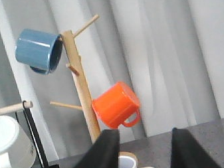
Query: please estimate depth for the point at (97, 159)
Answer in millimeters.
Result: 91
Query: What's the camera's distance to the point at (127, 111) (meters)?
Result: 0.622
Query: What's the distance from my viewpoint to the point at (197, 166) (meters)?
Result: 0.085
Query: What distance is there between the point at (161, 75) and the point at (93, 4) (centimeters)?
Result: 22.5
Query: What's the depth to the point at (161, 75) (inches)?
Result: 29.5
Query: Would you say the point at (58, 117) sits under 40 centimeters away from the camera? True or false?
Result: false
